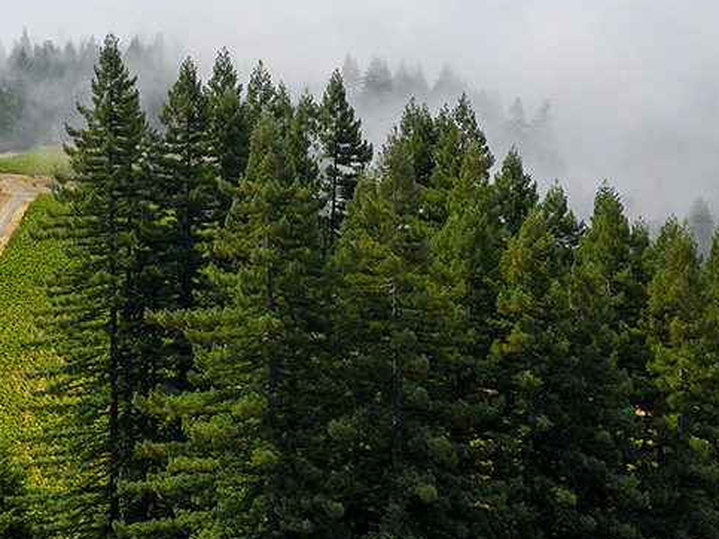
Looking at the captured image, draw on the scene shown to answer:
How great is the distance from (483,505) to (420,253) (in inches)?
280

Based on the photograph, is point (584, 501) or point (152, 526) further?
point (584, 501)

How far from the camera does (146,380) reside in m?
26.7

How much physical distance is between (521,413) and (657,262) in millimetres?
15834

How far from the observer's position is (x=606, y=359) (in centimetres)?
2611

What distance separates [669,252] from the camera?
28763 millimetres

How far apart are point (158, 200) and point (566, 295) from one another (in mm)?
13685

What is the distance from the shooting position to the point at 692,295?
2755 centimetres

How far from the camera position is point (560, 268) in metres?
31.5

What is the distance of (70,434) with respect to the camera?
1014 inches

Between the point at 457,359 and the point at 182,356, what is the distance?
8264 millimetres

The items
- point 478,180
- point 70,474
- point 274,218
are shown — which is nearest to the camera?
point 274,218

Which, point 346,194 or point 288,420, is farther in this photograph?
point 346,194

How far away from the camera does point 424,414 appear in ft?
75.7

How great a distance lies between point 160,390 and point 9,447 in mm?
5405

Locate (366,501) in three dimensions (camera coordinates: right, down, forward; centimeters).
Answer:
(9, 592, 2263)

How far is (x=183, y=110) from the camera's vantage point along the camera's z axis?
2993 cm

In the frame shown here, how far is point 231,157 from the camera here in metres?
33.2

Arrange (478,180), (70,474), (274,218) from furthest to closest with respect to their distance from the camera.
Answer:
(478,180) > (70,474) > (274,218)

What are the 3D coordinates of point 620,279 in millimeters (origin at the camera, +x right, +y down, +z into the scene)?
(8685, 276, 31099)

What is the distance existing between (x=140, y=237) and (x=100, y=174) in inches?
97.6

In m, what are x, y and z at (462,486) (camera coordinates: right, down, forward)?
(2.43, 5.35, 22.26)

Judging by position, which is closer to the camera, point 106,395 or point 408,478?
point 408,478
